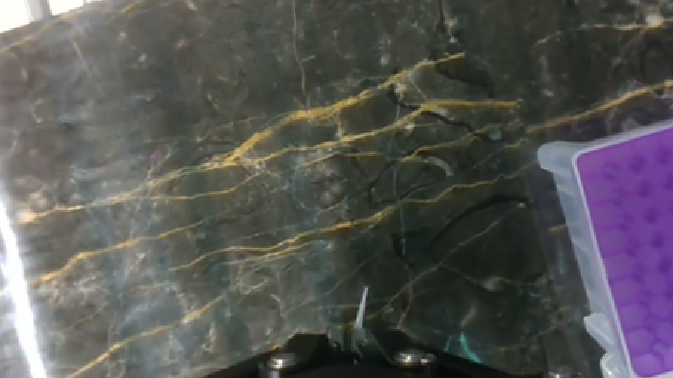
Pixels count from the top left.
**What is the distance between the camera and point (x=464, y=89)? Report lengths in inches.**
10.0 in

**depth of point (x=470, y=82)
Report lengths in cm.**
25.4 cm

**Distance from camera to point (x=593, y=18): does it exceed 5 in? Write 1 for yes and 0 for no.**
1

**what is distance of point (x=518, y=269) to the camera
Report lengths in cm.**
26.3 cm

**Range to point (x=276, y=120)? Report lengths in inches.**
10.1 in

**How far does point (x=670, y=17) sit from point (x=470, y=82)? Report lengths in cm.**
8.0 cm

